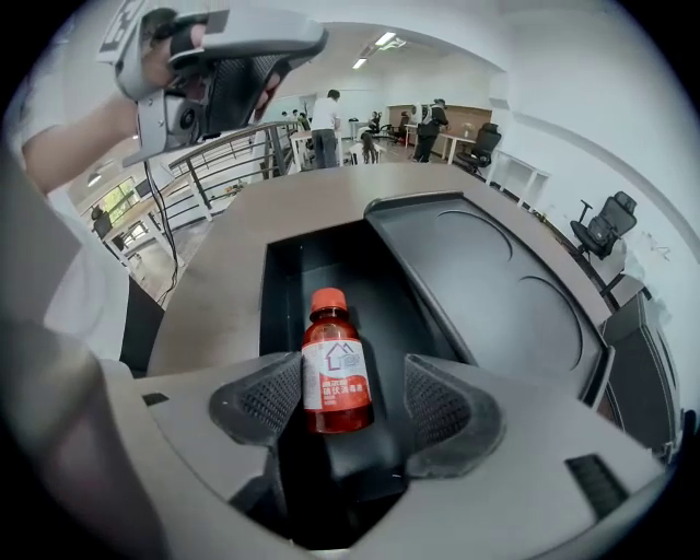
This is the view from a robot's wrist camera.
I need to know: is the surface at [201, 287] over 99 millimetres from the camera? yes
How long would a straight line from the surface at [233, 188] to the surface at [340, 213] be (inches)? About 133.0 inches, straight-line.
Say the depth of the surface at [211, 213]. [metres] It's roughly 2.100 metres from the lens.
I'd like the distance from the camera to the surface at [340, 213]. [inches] About 12.5 inches.
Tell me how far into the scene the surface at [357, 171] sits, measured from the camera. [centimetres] It's 49.2 centimetres away.
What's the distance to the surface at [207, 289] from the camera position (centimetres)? Maybe 21.5 centimetres.
